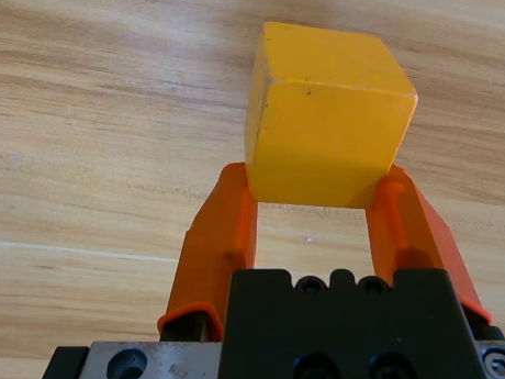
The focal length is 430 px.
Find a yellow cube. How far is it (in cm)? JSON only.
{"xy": [333, 99], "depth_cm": 10.4}
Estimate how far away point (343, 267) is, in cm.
25.6
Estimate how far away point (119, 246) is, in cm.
23.4
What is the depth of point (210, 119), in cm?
20.6
